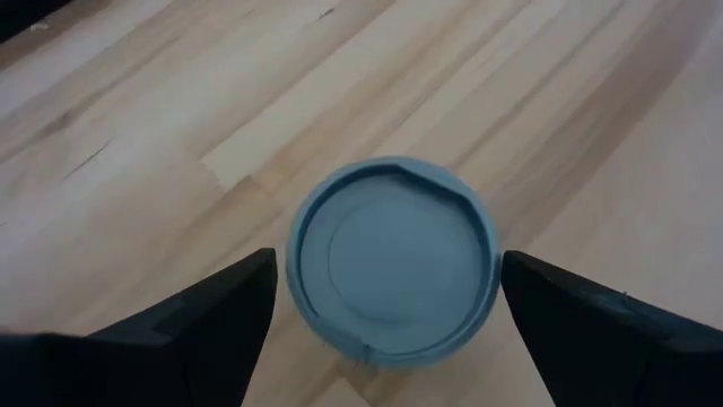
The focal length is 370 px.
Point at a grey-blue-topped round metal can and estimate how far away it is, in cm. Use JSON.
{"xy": [393, 260], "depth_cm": 11.1}
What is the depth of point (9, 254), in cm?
16.1
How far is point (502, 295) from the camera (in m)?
0.160
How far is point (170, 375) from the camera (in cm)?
5.6
